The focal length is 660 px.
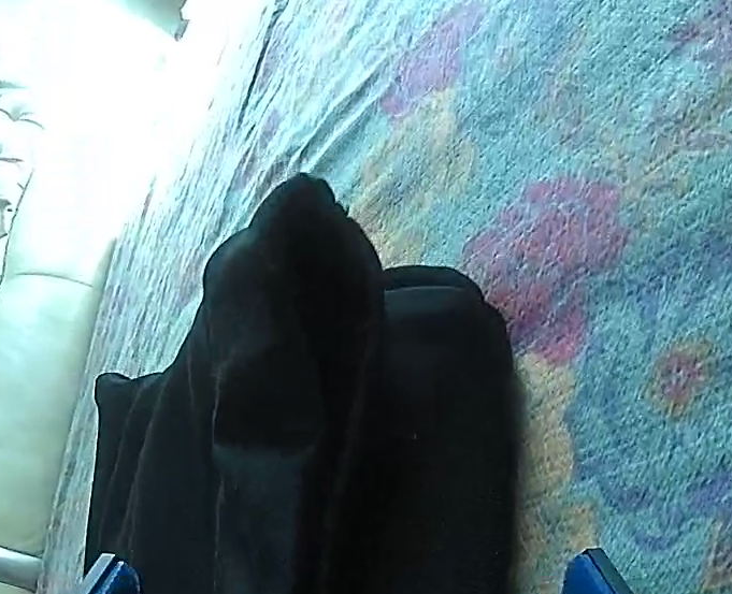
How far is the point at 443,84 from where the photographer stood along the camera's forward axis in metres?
0.27

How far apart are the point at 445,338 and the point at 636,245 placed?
5.3 centimetres

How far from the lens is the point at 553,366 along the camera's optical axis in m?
0.16

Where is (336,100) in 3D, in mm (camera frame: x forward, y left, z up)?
(391, 17, 119)

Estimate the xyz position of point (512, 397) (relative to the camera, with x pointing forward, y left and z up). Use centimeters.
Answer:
(17.0, -3.8, -2.6)

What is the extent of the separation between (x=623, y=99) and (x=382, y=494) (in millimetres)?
123

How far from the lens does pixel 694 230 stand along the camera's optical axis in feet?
0.44

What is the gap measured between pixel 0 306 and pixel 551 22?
1465mm

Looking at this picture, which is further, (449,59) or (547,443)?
(449,59)

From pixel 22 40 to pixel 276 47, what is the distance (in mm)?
1603

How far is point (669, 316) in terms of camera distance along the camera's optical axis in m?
0.13

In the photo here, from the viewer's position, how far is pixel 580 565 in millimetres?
109

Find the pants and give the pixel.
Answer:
(353, 551)

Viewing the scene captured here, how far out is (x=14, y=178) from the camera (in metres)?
1.55

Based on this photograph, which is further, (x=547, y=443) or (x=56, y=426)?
(x=56, y=426)

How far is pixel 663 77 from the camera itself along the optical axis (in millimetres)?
155

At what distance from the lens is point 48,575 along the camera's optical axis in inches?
41.34
